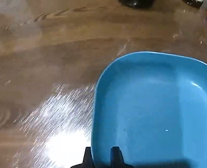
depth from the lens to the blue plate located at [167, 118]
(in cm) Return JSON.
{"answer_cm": 13.0}
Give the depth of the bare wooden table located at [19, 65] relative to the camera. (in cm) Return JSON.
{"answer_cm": 17.4}
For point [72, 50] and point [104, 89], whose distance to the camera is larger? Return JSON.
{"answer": "point [72, 50]"}
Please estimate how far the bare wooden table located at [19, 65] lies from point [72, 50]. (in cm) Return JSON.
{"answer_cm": 6.6}
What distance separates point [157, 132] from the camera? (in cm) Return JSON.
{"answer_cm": 12.5}
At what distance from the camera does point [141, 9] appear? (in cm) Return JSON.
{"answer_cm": 22.7}
